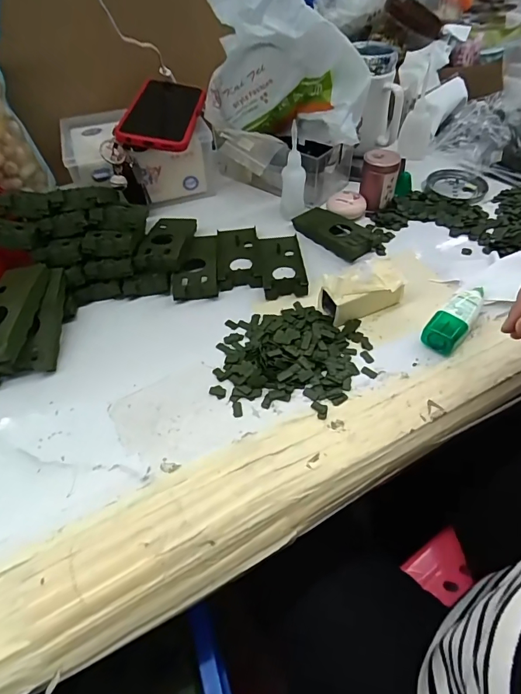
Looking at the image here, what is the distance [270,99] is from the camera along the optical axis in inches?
20.42

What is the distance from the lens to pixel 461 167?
1.953 feet

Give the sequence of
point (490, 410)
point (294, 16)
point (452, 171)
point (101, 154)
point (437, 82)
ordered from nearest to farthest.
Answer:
1. point (490, 410)
2. point (294, 16)
3. point (101, 154)
4. point (452, 171)
5. point (437, 82)

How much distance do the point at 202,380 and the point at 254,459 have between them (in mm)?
93

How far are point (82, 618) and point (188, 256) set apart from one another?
33.0 cm

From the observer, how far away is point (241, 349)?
1.320 ft

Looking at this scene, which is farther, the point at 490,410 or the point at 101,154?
the point at 101,154

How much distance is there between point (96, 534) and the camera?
11.88 inches

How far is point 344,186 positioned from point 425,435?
38.6cm

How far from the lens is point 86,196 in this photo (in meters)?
0.43

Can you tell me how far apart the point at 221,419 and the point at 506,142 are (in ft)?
1.70

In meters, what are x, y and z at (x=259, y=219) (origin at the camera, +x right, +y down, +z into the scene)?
(-0.002, -0.162, 0.539)

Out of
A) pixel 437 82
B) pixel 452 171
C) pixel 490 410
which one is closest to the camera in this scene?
pixel 490 410

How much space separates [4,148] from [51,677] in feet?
1.67

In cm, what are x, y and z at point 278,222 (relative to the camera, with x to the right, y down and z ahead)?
(2.3, -16.0, 54.2)

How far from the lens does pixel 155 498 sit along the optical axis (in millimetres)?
315

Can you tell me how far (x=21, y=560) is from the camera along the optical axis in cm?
29.6

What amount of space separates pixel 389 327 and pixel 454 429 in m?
0.11

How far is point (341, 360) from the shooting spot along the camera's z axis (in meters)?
0.39

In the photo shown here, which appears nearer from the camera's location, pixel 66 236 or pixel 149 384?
pixel 149 384

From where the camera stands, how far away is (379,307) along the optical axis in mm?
417

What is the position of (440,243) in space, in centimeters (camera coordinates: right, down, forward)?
(21.4, -12.4, 49.8)

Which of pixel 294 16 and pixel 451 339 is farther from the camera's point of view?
pixel 294 16
